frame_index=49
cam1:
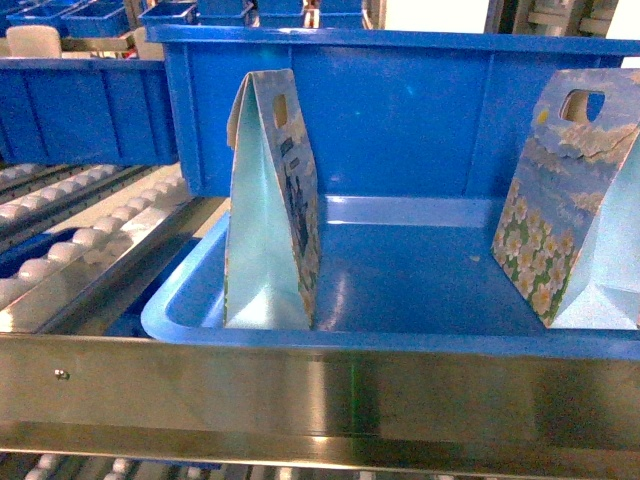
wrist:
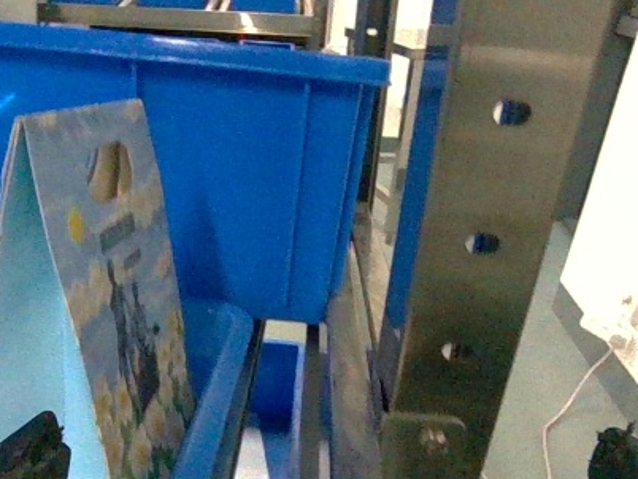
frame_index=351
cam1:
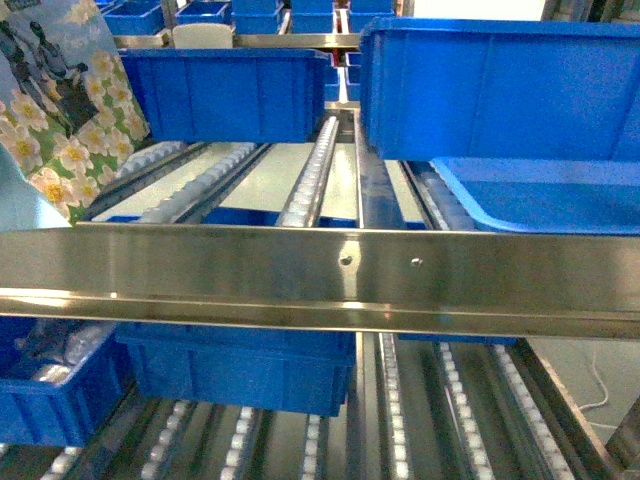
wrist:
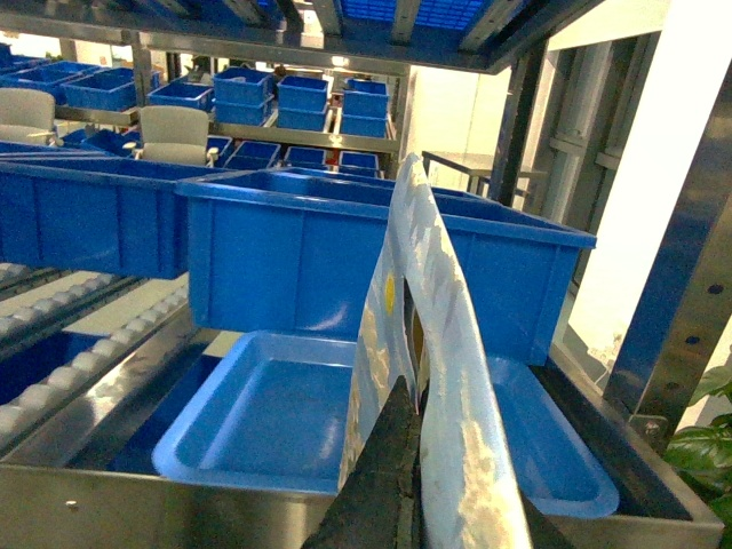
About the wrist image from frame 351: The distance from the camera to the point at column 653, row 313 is 427 mm.
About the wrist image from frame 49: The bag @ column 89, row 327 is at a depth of 204 mm.
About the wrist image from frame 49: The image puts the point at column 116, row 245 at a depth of 237 mm.
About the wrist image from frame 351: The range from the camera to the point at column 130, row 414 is 393 mm.
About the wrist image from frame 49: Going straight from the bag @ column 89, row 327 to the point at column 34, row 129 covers 65 mm.
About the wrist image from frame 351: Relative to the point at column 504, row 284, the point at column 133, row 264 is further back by 248 mm.
